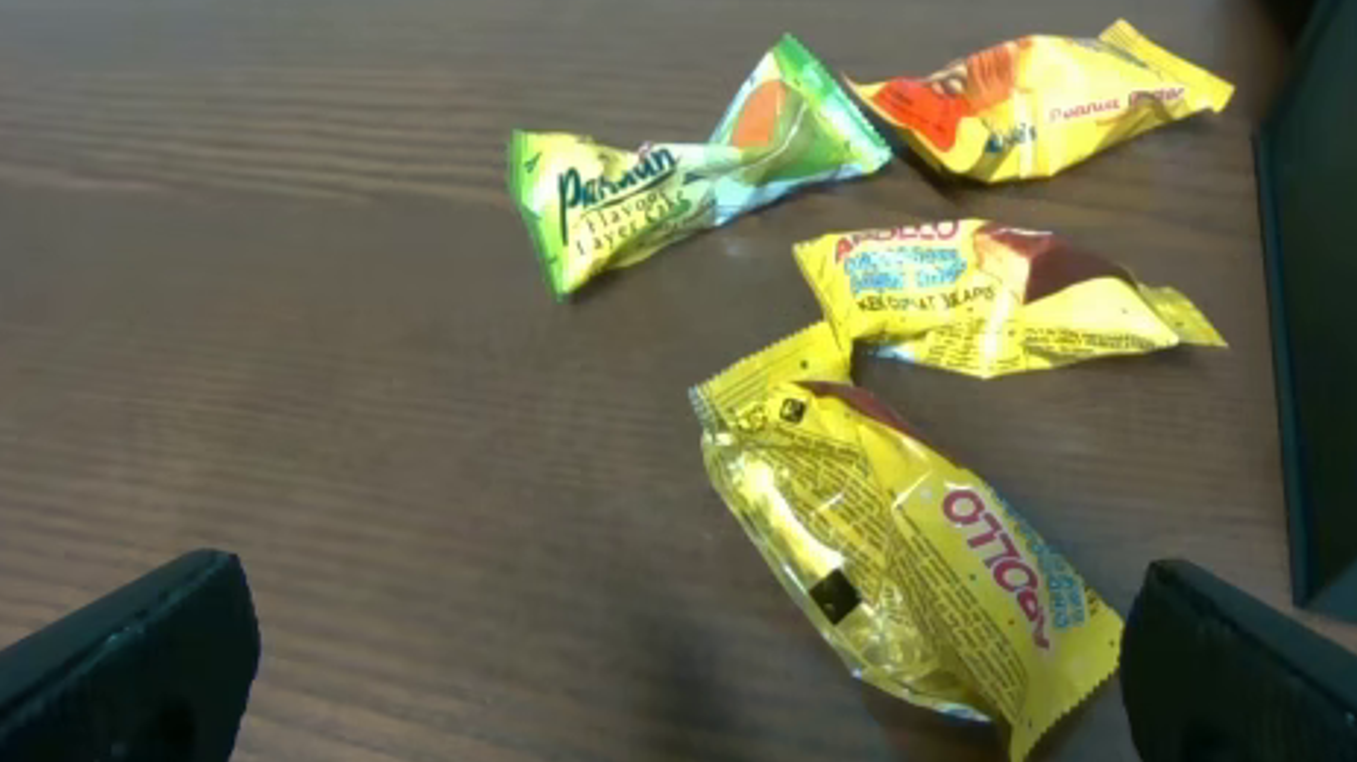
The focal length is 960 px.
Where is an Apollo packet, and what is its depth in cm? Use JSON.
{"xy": [983, 300], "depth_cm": 26.5}
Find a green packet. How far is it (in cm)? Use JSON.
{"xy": [611, 200], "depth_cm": 29.3}
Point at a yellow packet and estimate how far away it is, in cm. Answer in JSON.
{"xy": [945, 602], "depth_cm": 20.1}
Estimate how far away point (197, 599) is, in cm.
8.6
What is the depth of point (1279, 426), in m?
0.255
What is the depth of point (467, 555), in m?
0.245
